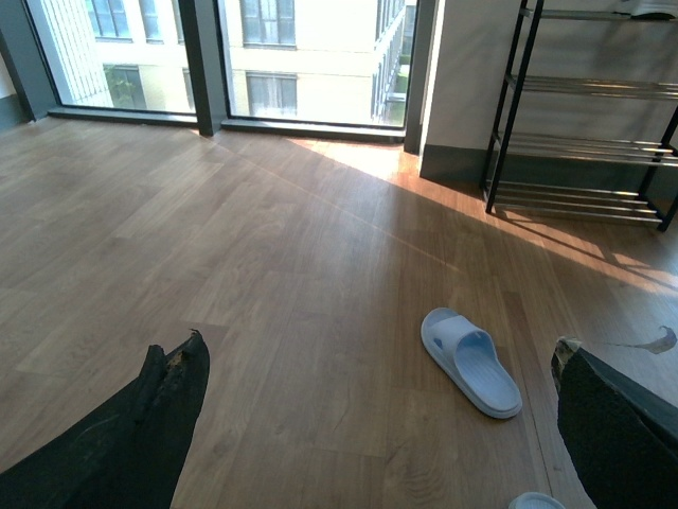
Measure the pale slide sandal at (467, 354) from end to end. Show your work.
Real size ≈ 22.5 cm
Endpoints: (430, 312), (518, 412)
Apparent size = √((518 − 430)² + (412 − 312)²) = 133 px
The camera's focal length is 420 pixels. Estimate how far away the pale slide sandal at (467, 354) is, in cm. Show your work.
Depth = focal length × real size ÷ apparent size = 420 × 22.5 ÷ 133 = 71.1 cm
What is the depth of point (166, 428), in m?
0.079
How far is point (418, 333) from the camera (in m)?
0.806
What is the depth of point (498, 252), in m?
1.042
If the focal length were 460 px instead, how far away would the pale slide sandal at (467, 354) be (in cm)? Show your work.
Depth = focal length × real size ÷ apparent size = 460 × 22.5 ÷ 133 = 77.8 cm
